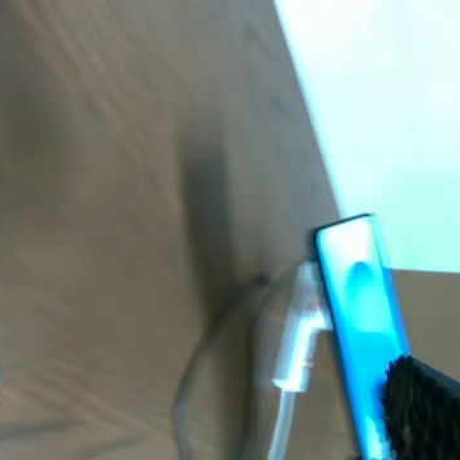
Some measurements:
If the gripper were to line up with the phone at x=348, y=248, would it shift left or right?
right

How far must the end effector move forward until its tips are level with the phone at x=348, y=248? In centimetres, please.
15.0 centimetres

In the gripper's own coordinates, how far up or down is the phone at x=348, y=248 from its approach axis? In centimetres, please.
4.8 centimetres down

